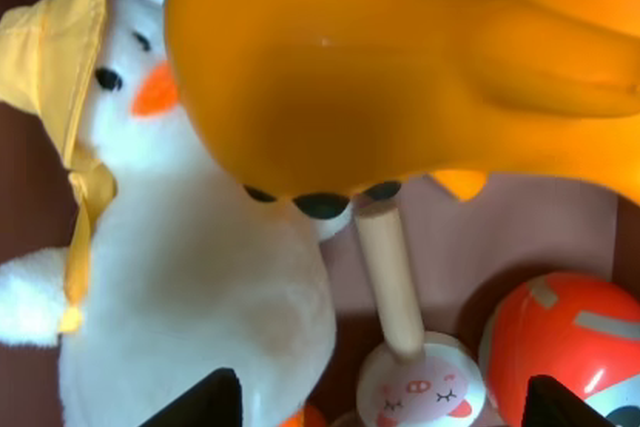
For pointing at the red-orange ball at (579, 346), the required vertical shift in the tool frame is down.
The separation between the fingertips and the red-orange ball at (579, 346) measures 77 millimetres.
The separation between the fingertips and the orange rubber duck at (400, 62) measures 64 millimetres.
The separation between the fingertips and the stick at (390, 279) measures 83 millimetres.
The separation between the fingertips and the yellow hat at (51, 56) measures 107 millimetres.
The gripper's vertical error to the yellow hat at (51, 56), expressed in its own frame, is 55 millimetres up.
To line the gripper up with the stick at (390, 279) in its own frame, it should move 3 millimetres right and 26 millimetres down.
